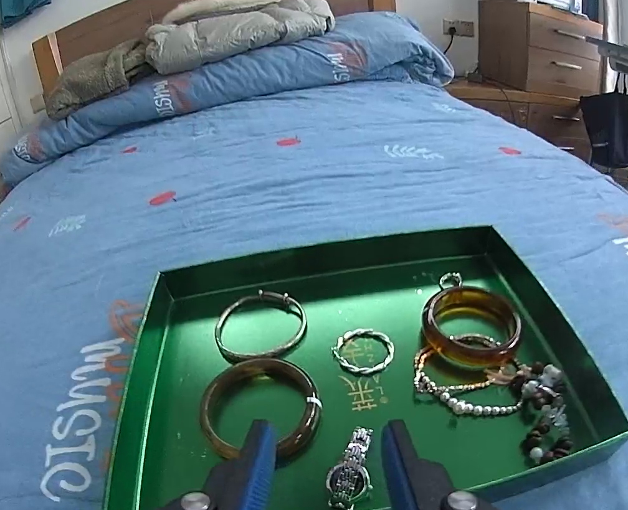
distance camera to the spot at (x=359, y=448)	18 centimetres
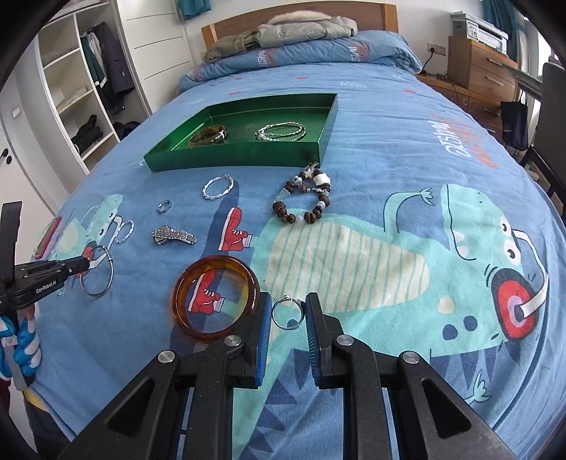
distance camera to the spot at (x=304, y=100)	36 centimetres
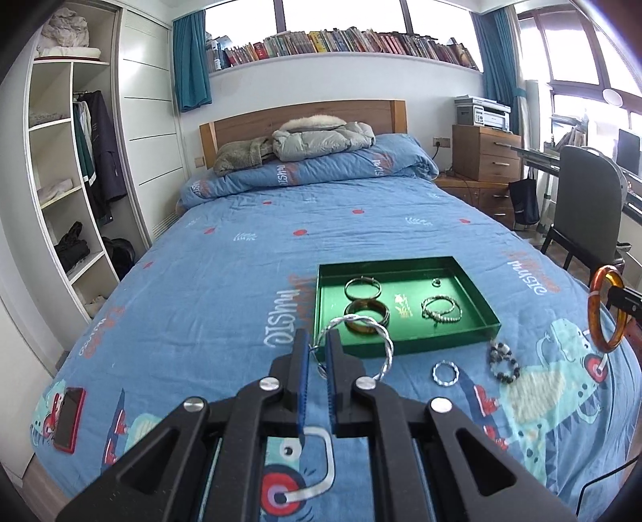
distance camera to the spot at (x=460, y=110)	145 centimetres
